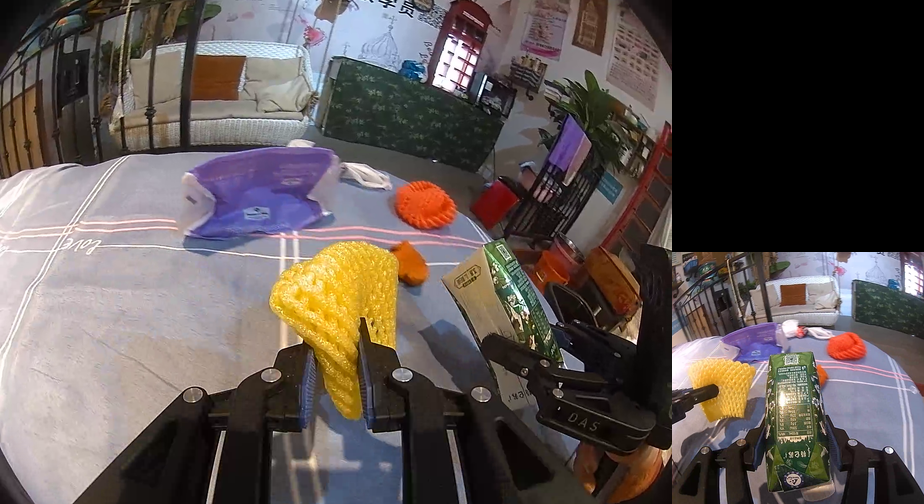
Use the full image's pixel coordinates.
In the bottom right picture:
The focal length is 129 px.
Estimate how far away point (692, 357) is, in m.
0.448
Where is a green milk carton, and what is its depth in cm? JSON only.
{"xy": [795, 414], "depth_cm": 9.1}
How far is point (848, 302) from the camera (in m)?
1.839
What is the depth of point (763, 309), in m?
1.447
